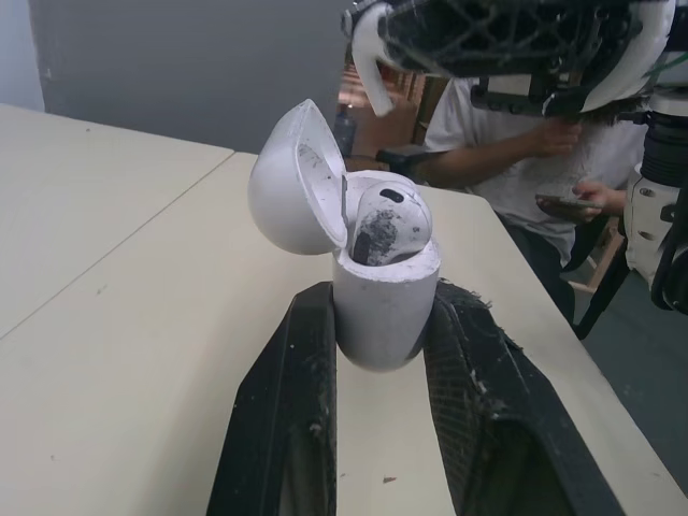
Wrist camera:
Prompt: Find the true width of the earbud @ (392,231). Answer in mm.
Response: 14 millimetres

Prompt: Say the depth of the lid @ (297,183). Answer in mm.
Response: 68 millimetres

